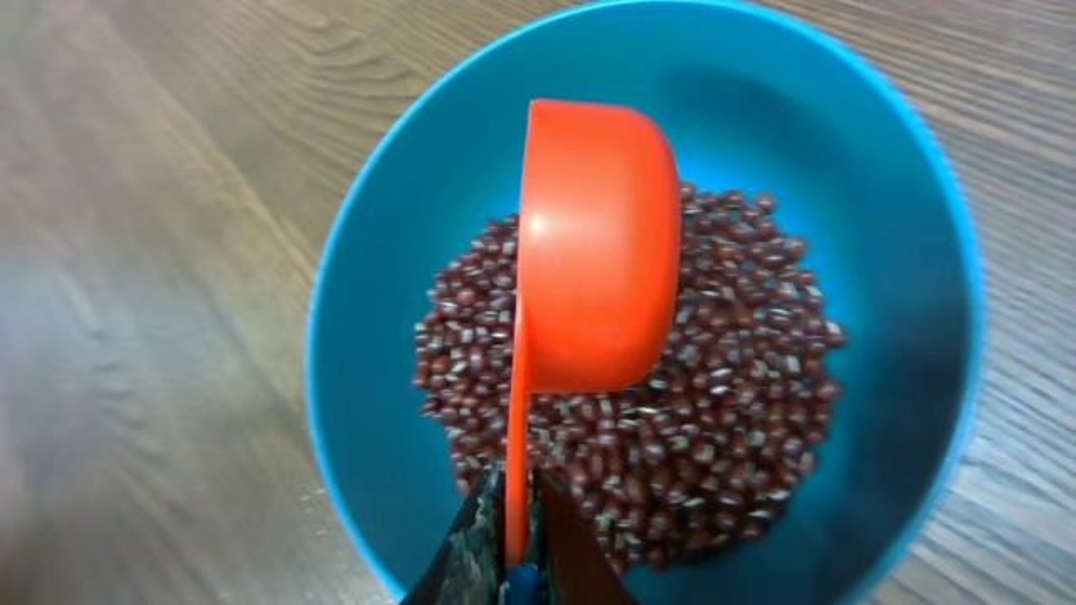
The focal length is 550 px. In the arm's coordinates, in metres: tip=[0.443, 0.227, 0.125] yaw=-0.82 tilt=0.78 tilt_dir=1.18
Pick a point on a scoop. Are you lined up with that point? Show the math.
Scoop: pixel (599, 202)
Where the gripper would land if lowered vertically: (629, 480)
Offset right in the picture ≈ 0.016 m (measured parallel to the ground, though from here the point appears left of the landing spot)
Offset up in the picture ≈ 0.049 m
Picture right, in the arm's axes = (cos(yaw), sin(yaw)) = (cos(-0.82), sin(-0.82)) = (0.682, -0.731)
Picture up, in the arm's axes = (-sin(yaw), cos(yaw)) = (0.731, 0.682)
Move = offset right × picture right + offset up × picture up = 0.016 × (0.682, -0.731) + 0.049 × (0.731, 0.682) = (0.047, 0.022) m
New position = tip + move = (0.443, 0.227) + (0.047, 0.022) = (0.490, 0.249) m
Distance to move = √(0.047² + 0.022²) = 0.052 m
Lined up (within 0.02 m)? 0.052 ≥ 0.02, so no
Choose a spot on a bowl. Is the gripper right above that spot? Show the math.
Bowl: pixel (782, 118)
Where the gripper would land if lowered vertically: (629, 480)
Offset right in the picture ≈ 0.050 m
Offset up in the picture ≈ 0.095 m
Picture right, in the arm's axes = (cos(yaw), sin(yaw)) = (cos(-0.82), sin(-0.82)) = (0.682, -0.731)
Picture up, in the arm's axes = (-sin(yaw), cos(yaw)) = (0.731, 0.682)
Move = offset right × picture right + offset up × picture up = 0.050 × (0.682, -0.731) + 0.095 × (0.731, 0.682) = (0.104, 0.028) m
New position = tip + move = (0.443, 0.227) + (0.104, 0.028) = (0.547, 0.255) m
Distance to move = √(0.104² + 0.028²) = 0.108 m
Lined up (within 0.02 m)? 0.108 ≥ 0.02, so no
